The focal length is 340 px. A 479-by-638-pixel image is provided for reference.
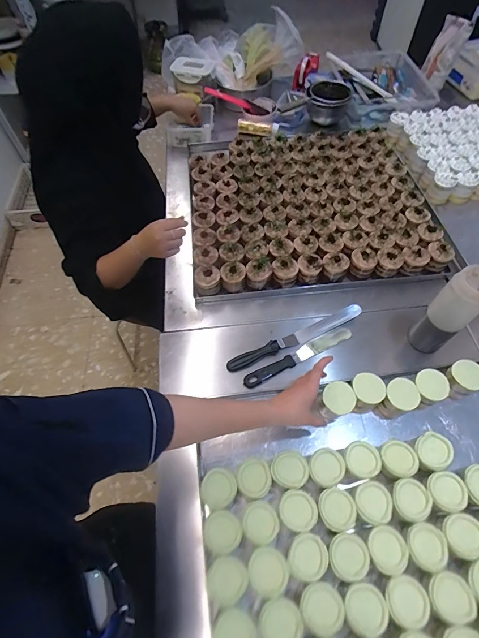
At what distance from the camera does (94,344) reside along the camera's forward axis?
1582 mm

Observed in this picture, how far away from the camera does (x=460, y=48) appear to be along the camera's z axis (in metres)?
1.11

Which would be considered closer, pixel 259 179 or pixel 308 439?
pixel 308 439

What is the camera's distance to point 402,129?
1.03 metres

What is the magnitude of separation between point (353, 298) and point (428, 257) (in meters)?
0.18

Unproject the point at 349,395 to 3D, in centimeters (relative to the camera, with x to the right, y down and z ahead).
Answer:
(19.4, 13.5, 60.1)

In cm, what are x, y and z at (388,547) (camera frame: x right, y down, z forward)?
(21.6, 33.1, 49.3)

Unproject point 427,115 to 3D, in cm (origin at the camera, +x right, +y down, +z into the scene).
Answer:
(57.0, -61.6, 103.2)

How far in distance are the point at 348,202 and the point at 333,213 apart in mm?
58

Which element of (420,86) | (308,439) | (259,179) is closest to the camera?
(308,439)

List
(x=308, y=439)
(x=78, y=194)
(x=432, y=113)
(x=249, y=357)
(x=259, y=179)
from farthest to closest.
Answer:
(x=432, y=113), (x=259, y=179), (x=78, y=194), (x=249, y=357), (x=308, y=439)

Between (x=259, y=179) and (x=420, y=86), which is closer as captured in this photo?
(x=259, y=179)

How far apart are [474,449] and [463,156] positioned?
0.79 m

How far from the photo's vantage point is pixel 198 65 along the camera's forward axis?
3.724 feet

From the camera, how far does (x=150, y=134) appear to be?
2.49m

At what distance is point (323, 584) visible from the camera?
0.47 meters

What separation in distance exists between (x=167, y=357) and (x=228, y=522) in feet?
1.10

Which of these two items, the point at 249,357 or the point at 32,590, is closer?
the point at 32,590

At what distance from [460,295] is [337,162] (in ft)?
1.85

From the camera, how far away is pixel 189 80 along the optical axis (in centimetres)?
116.9

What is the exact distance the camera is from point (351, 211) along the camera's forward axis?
0.85 m

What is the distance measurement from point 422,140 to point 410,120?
9.7 cm

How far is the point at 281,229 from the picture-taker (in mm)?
830
